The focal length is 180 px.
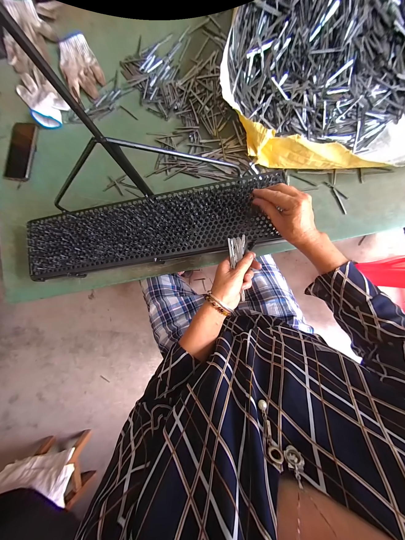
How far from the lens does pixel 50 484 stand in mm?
877

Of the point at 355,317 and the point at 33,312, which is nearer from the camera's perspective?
the point at 355,317

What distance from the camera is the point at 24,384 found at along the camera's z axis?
3.965 ft

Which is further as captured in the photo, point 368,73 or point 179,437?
point 368,73

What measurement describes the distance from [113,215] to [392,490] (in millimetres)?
526

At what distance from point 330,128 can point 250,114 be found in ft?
0.608

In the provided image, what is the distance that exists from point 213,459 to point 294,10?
797mm

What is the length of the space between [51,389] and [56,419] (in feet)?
0.602

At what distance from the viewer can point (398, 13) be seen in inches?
15.78

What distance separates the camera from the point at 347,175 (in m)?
0.443

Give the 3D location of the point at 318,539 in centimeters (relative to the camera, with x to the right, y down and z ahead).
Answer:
(8.1, 18.9, 12.9)

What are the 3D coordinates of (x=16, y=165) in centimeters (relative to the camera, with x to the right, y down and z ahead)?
(-52.2, -29.3, 51.8)

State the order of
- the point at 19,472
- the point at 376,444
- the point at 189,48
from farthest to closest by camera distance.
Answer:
1. the point at 19,472
2. the point at 189,48
3. the point at 376,444

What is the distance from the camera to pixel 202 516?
5.81 inches

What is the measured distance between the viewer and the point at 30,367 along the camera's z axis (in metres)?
1.208

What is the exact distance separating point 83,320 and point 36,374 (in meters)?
0.478

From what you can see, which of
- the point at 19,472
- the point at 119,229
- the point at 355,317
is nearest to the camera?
the point at 355,317

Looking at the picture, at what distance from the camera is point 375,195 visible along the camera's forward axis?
1.417ft

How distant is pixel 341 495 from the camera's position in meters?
0.146

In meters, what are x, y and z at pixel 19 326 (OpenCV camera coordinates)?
(-1.167, 0.359, 1.175)

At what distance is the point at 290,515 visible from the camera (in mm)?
142

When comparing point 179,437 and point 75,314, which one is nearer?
point 179,437

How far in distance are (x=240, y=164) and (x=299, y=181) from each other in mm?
149
